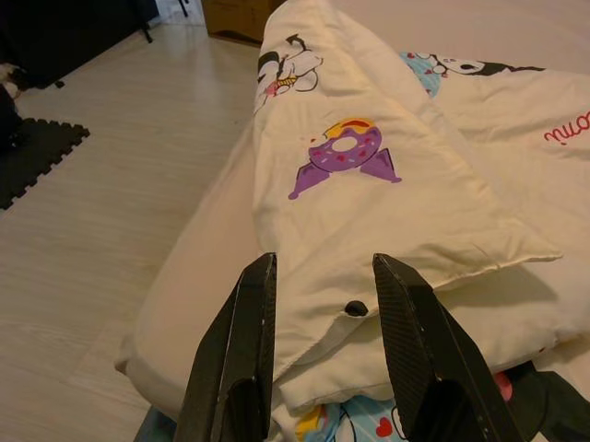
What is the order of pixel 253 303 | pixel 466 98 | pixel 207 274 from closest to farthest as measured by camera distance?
pixel 253 303 < pixel 207 274 < pixel 466 98

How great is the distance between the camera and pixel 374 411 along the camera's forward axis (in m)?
0.290

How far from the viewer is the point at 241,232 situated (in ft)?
1.604

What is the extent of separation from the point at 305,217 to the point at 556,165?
0.356 metres

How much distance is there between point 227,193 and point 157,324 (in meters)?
0.202

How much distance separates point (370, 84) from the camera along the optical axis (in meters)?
0.480

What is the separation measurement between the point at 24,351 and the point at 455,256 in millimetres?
929

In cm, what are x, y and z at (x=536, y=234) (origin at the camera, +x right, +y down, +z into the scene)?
(18.6, 1.2, 30.2)

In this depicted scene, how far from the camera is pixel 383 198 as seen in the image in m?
0.350

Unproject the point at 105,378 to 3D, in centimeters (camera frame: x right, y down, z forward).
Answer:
(-40.2, 32.6, 77.7)

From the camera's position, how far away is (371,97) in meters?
0.458

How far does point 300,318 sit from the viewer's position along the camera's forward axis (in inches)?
11.46

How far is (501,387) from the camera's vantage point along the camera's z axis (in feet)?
1.036

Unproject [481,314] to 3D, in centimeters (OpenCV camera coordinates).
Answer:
(13.8, 7.3, 29.1)

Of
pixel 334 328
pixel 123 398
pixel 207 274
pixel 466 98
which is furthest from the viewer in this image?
pixel 123 398

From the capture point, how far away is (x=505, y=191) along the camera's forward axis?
0.466 meters

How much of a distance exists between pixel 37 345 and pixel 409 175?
2.884 feet

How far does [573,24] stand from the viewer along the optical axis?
83.0cm

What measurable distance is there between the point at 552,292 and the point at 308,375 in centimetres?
21.3

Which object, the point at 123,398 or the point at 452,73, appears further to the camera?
the point at 123,398

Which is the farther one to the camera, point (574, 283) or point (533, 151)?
point (533, 151)

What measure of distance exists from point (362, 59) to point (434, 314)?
1.726ft
